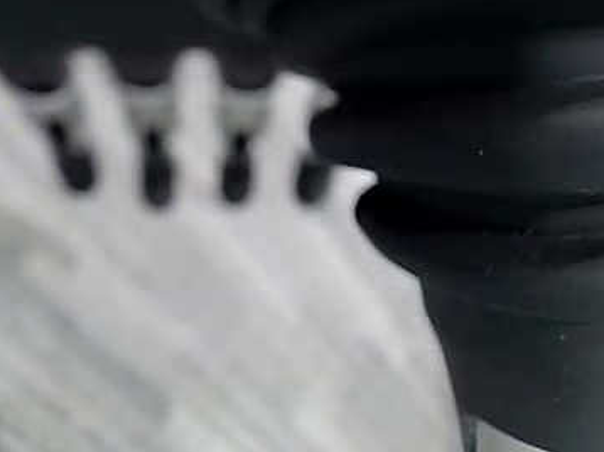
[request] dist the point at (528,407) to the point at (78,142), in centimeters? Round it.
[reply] 12 centimeters.
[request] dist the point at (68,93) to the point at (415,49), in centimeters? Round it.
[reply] 8 centimeters.
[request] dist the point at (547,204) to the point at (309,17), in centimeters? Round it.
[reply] 4 centimeters.
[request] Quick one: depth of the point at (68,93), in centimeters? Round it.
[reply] 11 centimeters.
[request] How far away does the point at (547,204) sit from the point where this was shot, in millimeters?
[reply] 71 millimeters.
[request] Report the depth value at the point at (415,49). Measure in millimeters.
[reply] 69 millimeters.
